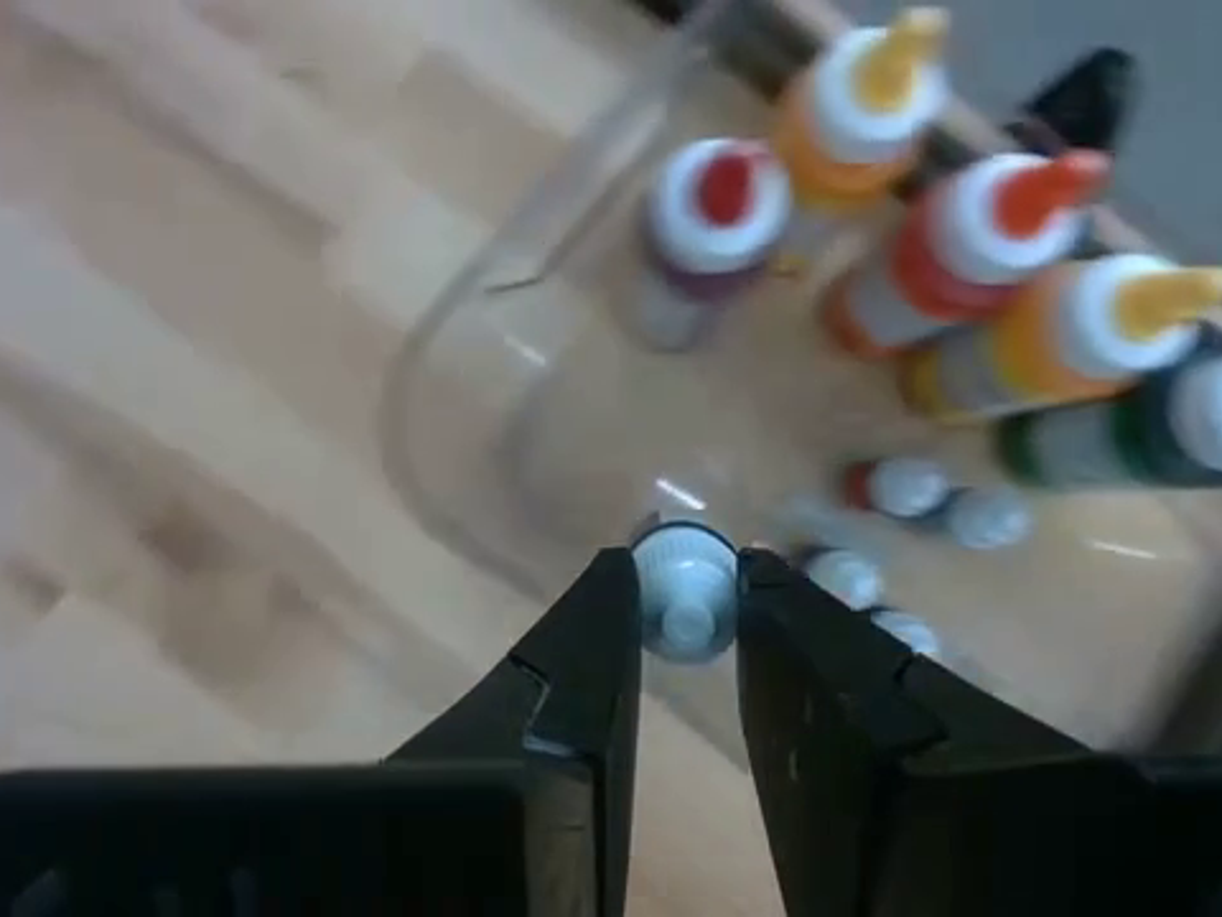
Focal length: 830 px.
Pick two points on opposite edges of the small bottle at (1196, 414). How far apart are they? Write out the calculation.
Physical size ~ 3.0 cm
Opposite edges: (1186, 367), (1212, 484)
Apparent size = sqrt((1212 - 1186)**2 + (484 - 367)**2) = 120 px
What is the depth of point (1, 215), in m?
0.275
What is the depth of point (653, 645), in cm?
10.1
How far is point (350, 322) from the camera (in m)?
0.277
